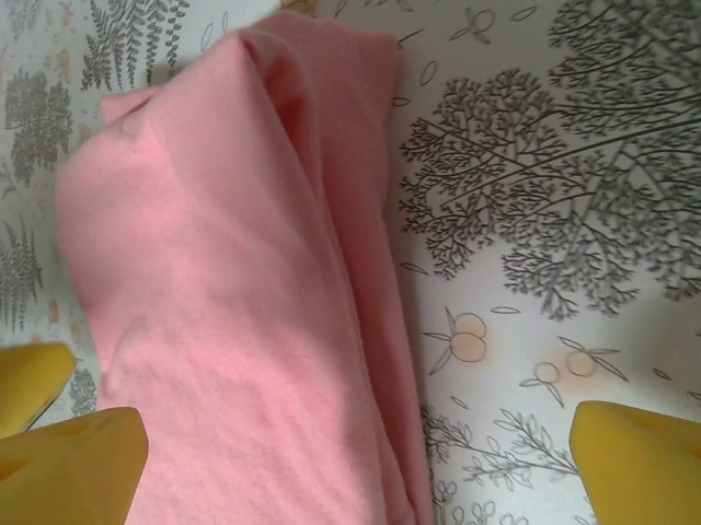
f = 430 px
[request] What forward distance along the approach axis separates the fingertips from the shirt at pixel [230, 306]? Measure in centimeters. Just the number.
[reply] 4
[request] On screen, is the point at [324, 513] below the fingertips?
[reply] yes
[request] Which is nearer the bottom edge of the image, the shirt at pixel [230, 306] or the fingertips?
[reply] the fingertips
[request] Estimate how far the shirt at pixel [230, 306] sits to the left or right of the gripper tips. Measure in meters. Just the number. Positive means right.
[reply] -0.04
